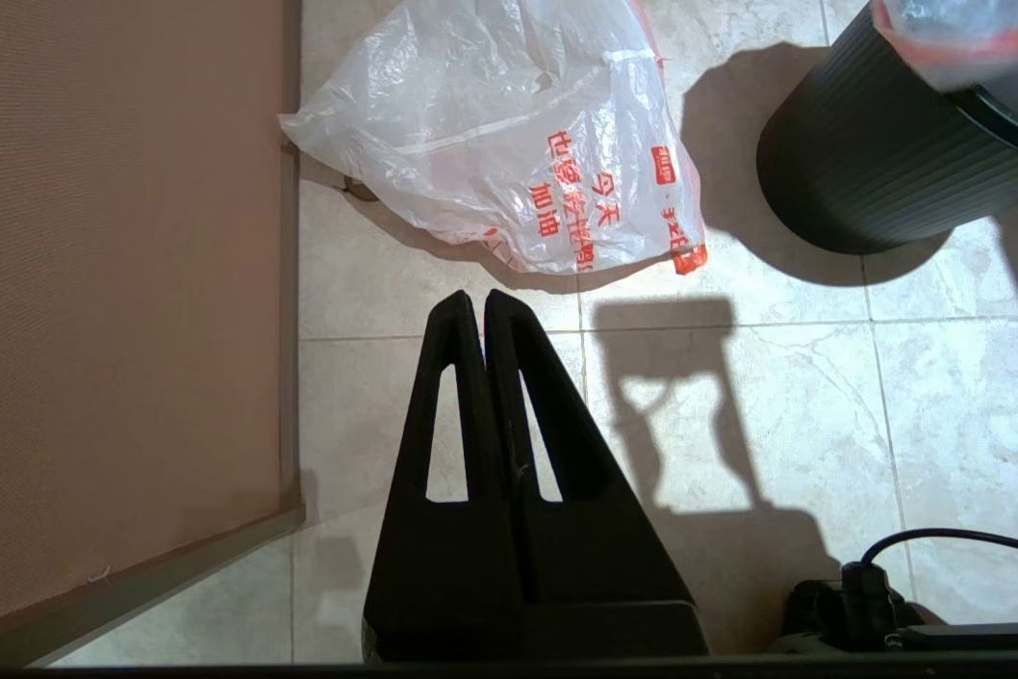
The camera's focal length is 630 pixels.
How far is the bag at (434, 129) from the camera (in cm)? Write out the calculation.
Physical span: about 38.0 cm
Edges: (284, 129), (674, 129)
Apparent span = 674 - 284 = 390 px
Depth = focal length * physical span / apparent span = 630 * 38.0 / 390 = 61.4 cm
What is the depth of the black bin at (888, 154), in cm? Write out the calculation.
Physical span: about 19.3 cm
Edges: (790, 94), (986, 214)
Apparent span = sqrt((986 - 790)^2 + (214 - 94)^2) = 230 px
Depth = focal length * physical span / apparent span = 630 * 19.3 / 230 = 52.9 cm
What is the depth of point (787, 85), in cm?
71.3
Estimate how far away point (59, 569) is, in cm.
30.9
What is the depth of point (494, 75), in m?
0.662
